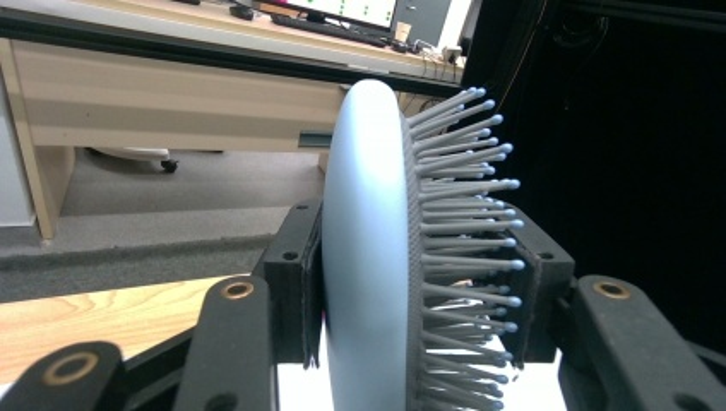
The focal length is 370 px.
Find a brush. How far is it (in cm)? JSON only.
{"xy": [416, 223], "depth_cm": 8.2}
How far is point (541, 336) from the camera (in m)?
0.08
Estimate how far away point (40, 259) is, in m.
1.12
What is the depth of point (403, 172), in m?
0.08
